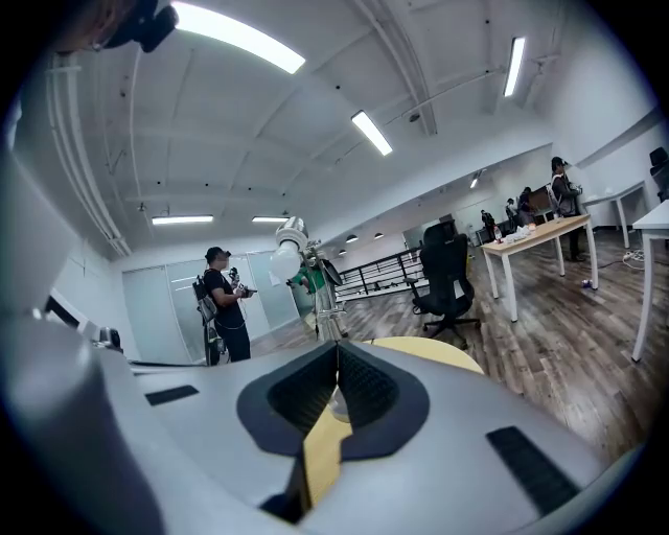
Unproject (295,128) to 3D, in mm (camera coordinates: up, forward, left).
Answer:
(2495, 2320, 738)

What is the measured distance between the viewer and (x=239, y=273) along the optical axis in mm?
4011

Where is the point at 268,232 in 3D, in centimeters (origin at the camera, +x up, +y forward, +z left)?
(105.4, 503.6, 227.6)

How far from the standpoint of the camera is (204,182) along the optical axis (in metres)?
2.67

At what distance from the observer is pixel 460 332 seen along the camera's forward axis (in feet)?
4.38

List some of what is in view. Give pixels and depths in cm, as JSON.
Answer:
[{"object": "lamp", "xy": [290, 254], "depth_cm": 24.3}]

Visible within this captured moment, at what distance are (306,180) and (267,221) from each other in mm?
1563

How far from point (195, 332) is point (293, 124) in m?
4.85

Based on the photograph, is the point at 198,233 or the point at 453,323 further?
the point at 198,233

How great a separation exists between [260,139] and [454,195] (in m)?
6.60

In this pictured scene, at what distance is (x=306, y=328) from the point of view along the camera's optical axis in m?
3.48

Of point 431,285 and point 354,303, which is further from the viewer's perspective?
point 354,303

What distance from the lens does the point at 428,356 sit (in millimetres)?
387

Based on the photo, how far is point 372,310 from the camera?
319.9 cm

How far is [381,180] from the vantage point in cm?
368.2

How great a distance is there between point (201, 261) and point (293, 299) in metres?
2.90

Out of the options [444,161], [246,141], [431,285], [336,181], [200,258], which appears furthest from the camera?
[336,181]

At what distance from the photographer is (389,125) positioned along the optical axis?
8.336 ft
